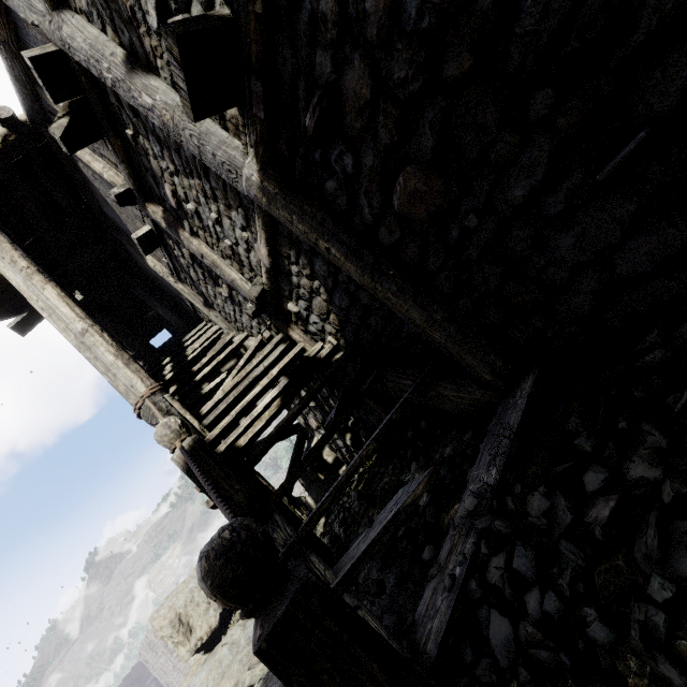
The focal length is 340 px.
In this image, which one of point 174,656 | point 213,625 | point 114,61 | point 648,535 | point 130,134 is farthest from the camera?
point 174,656

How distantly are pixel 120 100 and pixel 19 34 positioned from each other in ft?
7.26

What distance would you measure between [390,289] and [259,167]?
1.47m

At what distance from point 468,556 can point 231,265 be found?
467 centimetres

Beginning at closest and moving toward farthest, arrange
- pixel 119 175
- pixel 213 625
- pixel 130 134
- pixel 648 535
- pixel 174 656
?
pixel 648 535, pixel 130 134, pixel 119 175, pixel 213 625, pixel 174 656

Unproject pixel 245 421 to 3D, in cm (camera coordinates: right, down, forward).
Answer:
(-121, 96, 423)

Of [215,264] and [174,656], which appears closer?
[215,264]

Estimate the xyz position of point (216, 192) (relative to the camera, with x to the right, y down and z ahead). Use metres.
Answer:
(-1.42, -1.69, 3.85)

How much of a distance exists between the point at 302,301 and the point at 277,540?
2.62 meters

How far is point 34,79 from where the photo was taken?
17.1 feet

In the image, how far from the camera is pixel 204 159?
317 cm

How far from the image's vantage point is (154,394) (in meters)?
4.52

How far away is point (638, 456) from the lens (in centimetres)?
130

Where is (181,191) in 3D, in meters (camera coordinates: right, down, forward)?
(-2.15, -2.02, 4.56)

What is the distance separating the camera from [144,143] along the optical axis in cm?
430

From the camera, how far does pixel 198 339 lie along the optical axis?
895 cm

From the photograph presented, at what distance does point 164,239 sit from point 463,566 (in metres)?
6.89

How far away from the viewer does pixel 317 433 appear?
9398 millimetres

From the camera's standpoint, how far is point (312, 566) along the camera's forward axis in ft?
7.73

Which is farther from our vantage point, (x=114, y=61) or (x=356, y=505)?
(x=356, y=505)

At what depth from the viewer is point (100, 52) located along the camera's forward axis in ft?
10.6

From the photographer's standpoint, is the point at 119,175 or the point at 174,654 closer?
the point at 119,175

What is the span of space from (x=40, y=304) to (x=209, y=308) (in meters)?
3.12
